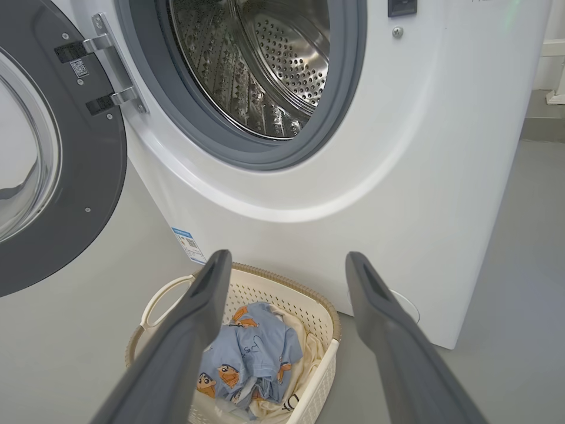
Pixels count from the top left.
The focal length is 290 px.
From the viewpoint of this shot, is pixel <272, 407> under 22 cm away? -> no
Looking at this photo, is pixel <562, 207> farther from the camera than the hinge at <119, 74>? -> yes
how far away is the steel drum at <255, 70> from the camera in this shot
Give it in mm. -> 610 mm
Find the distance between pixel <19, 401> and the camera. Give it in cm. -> 51 cm
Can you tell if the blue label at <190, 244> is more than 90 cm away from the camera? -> no
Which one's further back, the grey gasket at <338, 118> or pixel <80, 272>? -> pixel <80, 272>
